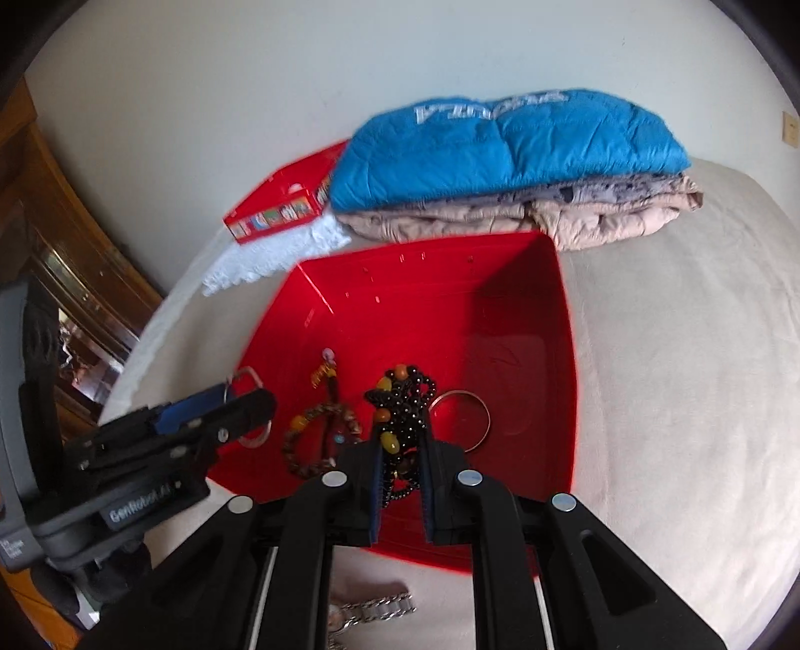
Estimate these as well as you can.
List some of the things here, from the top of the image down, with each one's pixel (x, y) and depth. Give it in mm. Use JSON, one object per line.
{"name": "blue folded quilt", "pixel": [430, 149], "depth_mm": 312}
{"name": "red plastic box", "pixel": [296, 193], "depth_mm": 434}
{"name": "pink folded blanket", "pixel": [592, 212], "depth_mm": 262}
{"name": "white lace cloth", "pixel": [252, 261], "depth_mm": 463}
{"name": "red plastic box", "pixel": [487, 316], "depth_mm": 265}
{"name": "brown bead bracelet", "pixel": [298, 424], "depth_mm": 252}

